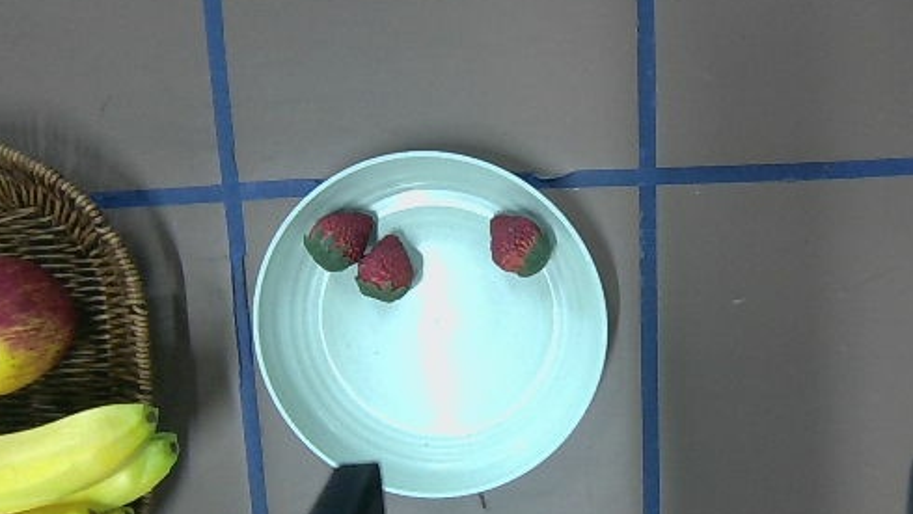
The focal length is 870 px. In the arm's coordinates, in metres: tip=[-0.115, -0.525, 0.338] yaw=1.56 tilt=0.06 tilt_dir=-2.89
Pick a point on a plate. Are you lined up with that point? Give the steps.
Plate: pixel (457, 382)
Where the gripper would land: (625, 246)
Error right in the image ~ -0.099 m
Error up in the image ~ -0.079 m
Image right, in the arm's axes = (cos(yaw), sin(yaw)) = (cos(1.56), sin(1.56)) = (0.011, 1.000)
Image up, in the arm's axes = (-sin(yaw), cos(yaw)) = (-1.000, 0.011)
Move = error right * image right + error up * image up = -0.099 * (0.011, 1.000) + (-0.079) * (-1.000, 0.011) = (0.078, -0.100) m
New position = tip + move = (-0.115, -0.525) + (0.078, -0.100) = (-0.037, -0.625) m
Distance to move = sqrt(0.078**2 + (-0.100)**2) = 0.127 m
Lined up (within 0.02 m)? 0.127 >= 0.02, so no
